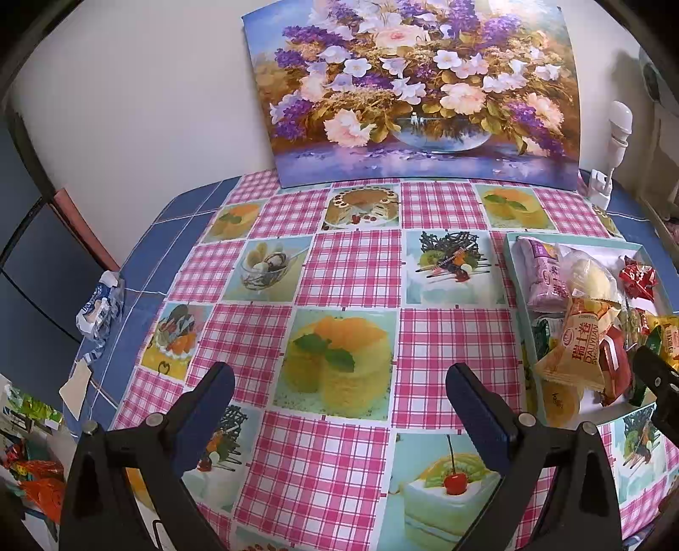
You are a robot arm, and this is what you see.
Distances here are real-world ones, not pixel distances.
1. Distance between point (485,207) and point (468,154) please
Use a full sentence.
Taking depth into account, point (485,207) and point (468,154) are 106 mm apart.
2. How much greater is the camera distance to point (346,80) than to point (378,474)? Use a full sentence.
Subtracting the depth of point (378,474) from that of point (346,80) gives 147 mm.
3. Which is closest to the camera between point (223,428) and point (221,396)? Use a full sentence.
Weighing point (223,428) against point (221,396) for camera distance, the nearer is point (221,396).
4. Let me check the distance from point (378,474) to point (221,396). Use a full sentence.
The segment joining point (378,474) and point (221,396) has a length of 163 mm.
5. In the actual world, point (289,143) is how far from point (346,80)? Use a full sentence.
The real-world distance between point (289,143) and point (346,80) is approximately 160 mm.
